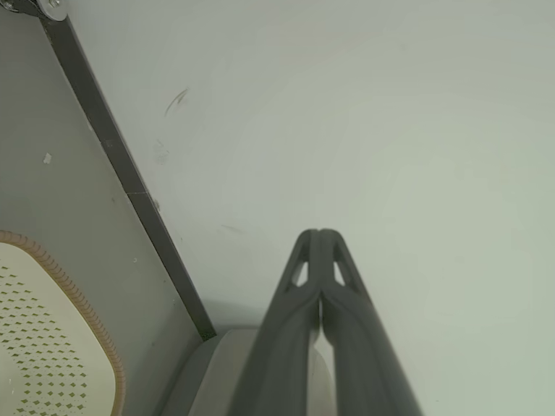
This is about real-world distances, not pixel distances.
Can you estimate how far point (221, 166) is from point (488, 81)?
44 cm
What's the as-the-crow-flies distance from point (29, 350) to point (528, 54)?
72 cm
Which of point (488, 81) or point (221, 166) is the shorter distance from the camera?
point (488, 81)
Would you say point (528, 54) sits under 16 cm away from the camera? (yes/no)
no
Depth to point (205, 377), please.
70 cm
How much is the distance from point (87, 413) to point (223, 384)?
27 cm
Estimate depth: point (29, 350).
46 cm
